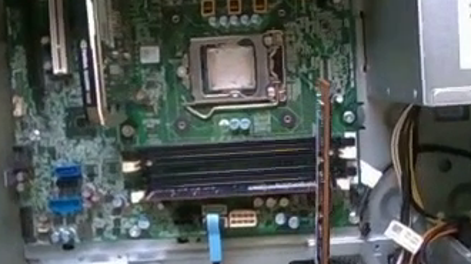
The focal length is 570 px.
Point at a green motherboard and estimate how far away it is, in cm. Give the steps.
Position in the image: (220, 16)
Endpoints: (10, 64), (355, 54)
Size in the image = √((355 − 10)² + (64 − 54)²) = 345 px
Actual size ≈ 24.5 cm
Depth = focal length × actual size ÷ size in the image = 570 × 24.5 ÷ 345 = 40.5 cm
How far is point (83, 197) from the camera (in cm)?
39.9
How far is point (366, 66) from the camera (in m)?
0.407
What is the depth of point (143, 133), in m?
0.401
